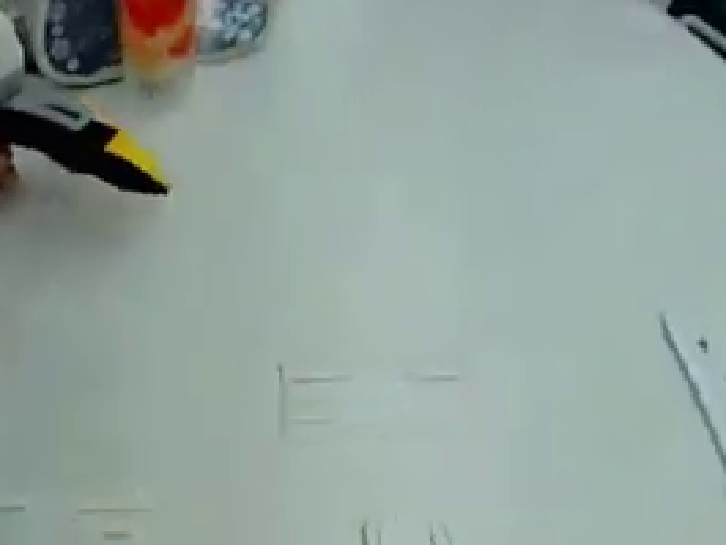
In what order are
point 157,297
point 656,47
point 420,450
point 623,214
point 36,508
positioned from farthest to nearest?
point 656,47, point 623,214, point 157,297, point 420,450, point 36,508

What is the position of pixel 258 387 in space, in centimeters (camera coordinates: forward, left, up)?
(28.5, 5.3, -5.7)

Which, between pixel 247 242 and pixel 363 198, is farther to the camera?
pixel 363 198

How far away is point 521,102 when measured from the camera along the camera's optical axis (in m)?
0.559

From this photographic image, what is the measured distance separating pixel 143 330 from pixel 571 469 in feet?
0.791

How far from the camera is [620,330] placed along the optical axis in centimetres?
35.6

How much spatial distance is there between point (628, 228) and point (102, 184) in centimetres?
40.5

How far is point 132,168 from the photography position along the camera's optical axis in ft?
1.073

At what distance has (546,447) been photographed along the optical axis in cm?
28.4

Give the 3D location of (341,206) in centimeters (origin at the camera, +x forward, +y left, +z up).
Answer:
(39.3, 1.5, 4.5)

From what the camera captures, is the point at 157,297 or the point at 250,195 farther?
the point at 250,195

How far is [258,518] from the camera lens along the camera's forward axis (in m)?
0.236

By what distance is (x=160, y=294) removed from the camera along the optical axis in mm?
316

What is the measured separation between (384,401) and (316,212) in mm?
149

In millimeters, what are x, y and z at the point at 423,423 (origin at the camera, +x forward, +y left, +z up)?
(284, -30, -76)

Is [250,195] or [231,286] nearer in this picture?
[231,286]

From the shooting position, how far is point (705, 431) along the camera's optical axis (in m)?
0.307

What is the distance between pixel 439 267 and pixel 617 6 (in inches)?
37.57

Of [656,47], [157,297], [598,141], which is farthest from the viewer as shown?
[656,47]

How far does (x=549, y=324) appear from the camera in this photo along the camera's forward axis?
0.347 meters

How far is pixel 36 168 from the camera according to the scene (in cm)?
38.1

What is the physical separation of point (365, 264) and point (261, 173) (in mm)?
111

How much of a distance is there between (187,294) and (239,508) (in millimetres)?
131
